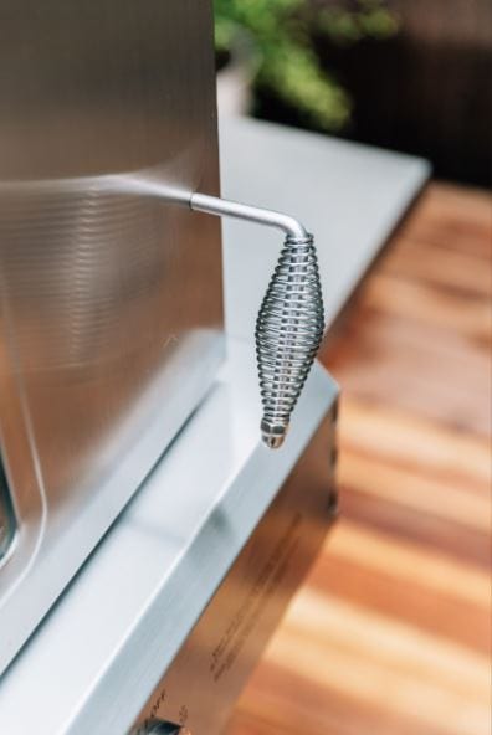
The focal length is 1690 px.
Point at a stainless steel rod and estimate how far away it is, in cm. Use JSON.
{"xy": [249, 214], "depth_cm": 87.4}
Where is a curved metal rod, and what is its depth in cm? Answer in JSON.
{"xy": [282, 313], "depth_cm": 85.8}
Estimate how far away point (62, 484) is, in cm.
82.8
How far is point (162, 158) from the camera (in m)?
0.834
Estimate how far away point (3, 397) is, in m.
0.754
